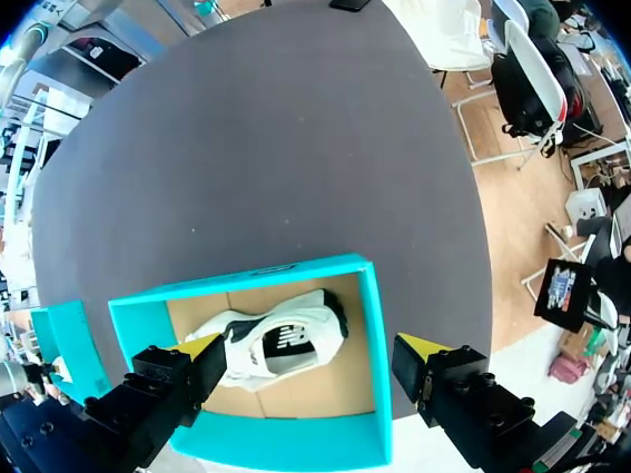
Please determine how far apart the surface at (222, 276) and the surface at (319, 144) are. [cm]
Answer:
26.5 cm
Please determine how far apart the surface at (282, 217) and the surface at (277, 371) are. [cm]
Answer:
22.3 cm
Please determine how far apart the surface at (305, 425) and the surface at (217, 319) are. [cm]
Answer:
24.9 cm
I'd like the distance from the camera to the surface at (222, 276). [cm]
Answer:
35.7 cm
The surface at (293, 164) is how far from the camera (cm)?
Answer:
36.0 cm
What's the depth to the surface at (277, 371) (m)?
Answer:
0.261 m
